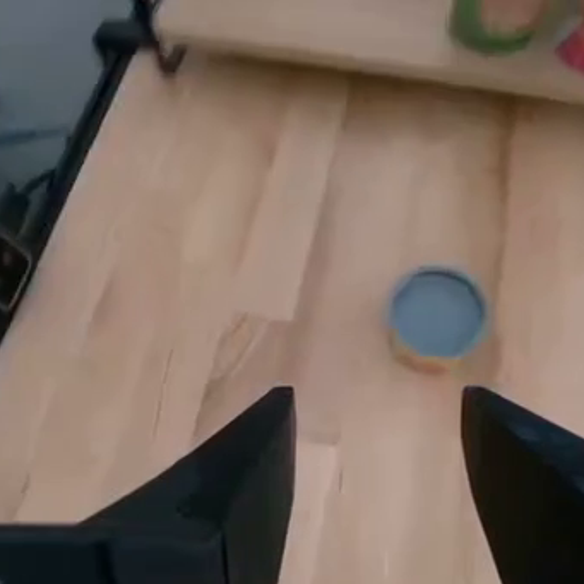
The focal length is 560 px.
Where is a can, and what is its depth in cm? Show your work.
Location: (439, 317)
Opposite edges: (386, 318), (487, 318)
Size in the image = 487 - 386 = 101 px
Physical size ≈ 6.7 cm
Depth = focal length · physical size / size in the image = 560 · 6.7 / 101 = 37.1 cm
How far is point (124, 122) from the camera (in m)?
0.46
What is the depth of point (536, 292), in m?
0.40
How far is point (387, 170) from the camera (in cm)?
43.9
